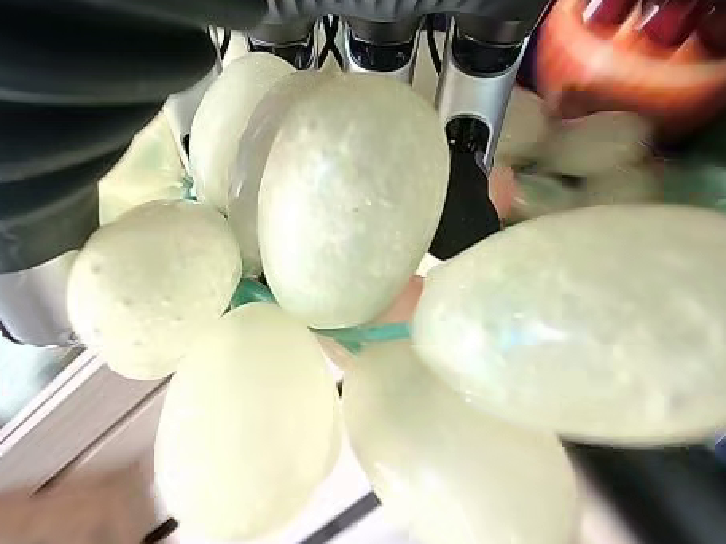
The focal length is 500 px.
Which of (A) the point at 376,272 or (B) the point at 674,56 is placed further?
(B) the point at 674,56

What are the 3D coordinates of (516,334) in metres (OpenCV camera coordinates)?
(0.023, 0.010, 0.078)

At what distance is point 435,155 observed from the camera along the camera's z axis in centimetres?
8.5

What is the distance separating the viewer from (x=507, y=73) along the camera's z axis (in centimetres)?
11.8

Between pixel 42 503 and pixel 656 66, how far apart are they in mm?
483

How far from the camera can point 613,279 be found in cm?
7.4

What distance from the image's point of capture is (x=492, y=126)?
129 millimetres

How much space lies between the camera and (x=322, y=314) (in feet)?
0.280

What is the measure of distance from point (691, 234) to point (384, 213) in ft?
0.139

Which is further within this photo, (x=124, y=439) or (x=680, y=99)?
(x=124, y=439)

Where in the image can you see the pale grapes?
[344,205]

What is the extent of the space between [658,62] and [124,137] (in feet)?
0.882

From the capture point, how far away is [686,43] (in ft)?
0.808

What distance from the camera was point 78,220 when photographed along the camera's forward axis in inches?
2.92

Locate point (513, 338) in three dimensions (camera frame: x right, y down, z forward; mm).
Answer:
(23, 10, 78)

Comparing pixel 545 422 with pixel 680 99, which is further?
pixel 680 99

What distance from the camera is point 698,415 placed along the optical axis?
75mm
